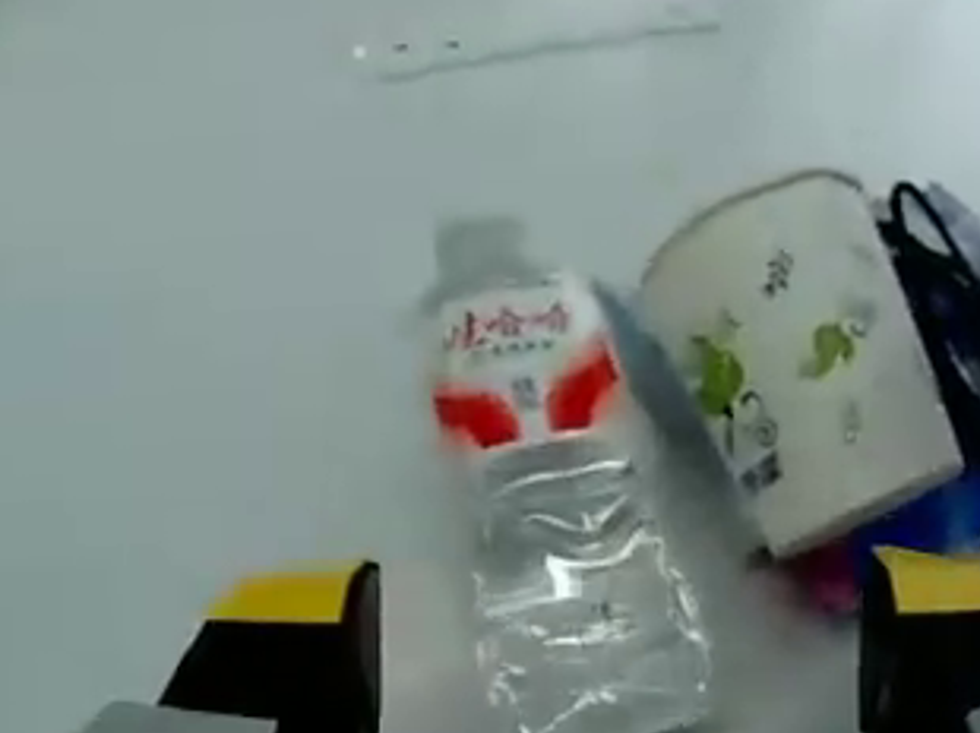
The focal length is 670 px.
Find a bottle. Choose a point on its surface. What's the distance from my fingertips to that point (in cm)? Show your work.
Where the fingertips would meet: pixel (580, 540), depth ≈ 12.4 cm
Bottle: pixel (589, 649), depth ≈ 12.0 cm
Ahead = object depth - fingertip depth = 12.0 - 12.4 = -0.4 cm
Right of the fingertips ≈ 0.2 cm
Down from the fingertips ≈ 2.3 cm
Distance = √(ahead² + right² + down²) = √((-0.4)² + 0.2² + 2.3²) = 2.3 cm
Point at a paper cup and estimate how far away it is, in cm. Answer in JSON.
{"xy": [772, 295], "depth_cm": 14.9}
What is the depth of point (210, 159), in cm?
29.0
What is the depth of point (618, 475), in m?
0.140
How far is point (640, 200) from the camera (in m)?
0.305
